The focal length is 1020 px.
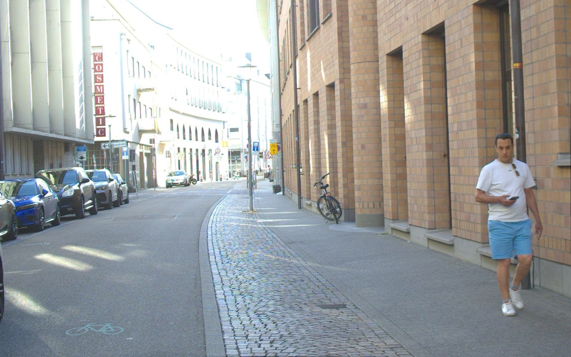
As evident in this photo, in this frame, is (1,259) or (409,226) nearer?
(1,259)

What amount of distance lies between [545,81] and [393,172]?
884 cm

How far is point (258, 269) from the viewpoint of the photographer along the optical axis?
14.8m

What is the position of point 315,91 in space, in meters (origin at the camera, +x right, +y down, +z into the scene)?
(0.98, -2.59, 31.83)

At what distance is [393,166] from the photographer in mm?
19870

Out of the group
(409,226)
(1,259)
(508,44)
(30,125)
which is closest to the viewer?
(1,259)

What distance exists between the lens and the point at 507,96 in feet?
44.1

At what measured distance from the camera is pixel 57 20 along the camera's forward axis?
4712 centimetres

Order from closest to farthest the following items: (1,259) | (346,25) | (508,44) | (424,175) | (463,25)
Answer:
(1,259) < (508,44) < (463,25) < (424,175) < (346,25)

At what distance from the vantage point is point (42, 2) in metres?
43.5

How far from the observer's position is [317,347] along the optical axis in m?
8.69

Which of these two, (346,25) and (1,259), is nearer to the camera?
(1,259)

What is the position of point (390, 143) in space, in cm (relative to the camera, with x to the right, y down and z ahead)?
(230, -66, 2188)

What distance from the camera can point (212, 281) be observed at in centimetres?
1353

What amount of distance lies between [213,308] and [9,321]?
7.03 ft

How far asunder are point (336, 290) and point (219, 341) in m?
3.62

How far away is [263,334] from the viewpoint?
9.42 m

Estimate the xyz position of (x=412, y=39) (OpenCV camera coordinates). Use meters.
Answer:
(2.24, -2.33, 17.63)

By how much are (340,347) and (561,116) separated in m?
3.65

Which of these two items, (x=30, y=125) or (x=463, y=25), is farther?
(x=30, y=125)

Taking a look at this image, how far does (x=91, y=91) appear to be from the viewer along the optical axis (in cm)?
5605

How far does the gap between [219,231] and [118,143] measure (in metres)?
34.6

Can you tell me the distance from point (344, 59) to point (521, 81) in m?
12.0
